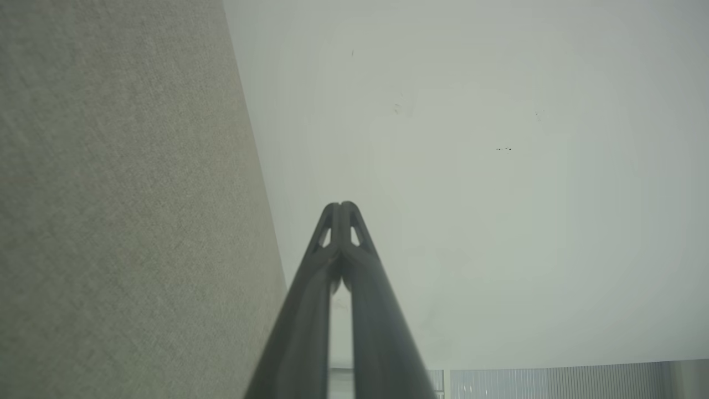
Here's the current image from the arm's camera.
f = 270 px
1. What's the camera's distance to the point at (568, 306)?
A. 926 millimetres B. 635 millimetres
A.
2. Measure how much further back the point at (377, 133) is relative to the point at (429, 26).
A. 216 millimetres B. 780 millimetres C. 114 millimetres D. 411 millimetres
C.
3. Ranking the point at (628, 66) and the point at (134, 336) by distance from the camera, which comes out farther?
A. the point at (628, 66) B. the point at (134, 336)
A.
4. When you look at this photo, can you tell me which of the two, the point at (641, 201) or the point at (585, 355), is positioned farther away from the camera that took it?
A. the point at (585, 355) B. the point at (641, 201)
A.
